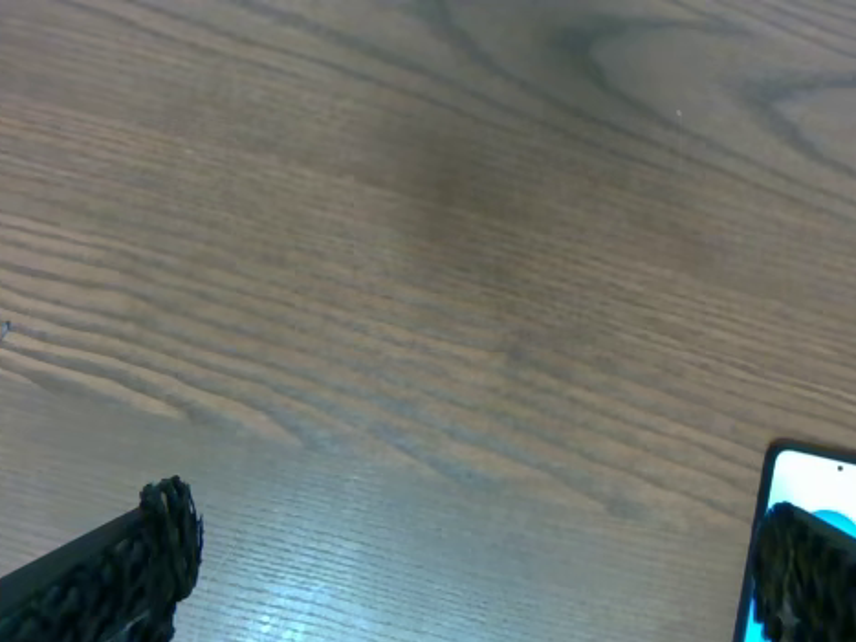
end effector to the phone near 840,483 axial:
18 cm
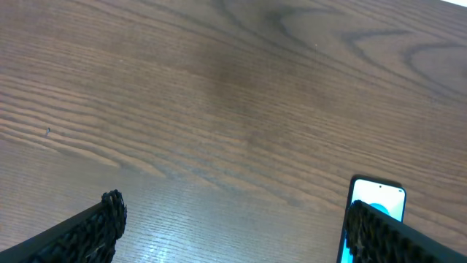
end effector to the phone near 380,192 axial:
18 cm
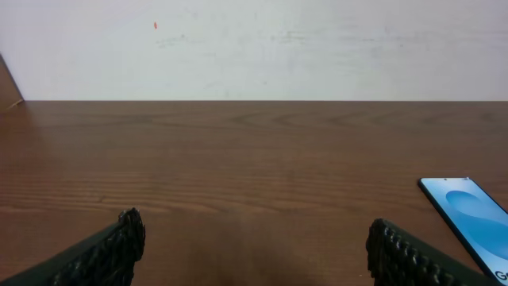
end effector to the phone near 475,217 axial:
17 cm
